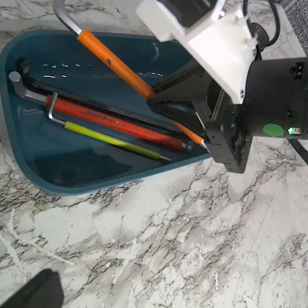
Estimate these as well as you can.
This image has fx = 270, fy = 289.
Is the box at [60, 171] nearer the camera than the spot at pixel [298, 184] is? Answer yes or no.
Yes.
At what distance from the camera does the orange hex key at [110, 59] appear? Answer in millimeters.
~204 mm.
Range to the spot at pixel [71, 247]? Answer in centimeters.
~29.0 cm.
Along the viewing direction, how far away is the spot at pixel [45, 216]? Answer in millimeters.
~288 mm.
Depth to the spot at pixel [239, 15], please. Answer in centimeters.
~16.3 cm.
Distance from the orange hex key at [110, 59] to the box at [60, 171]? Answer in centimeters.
~14.6 cm.
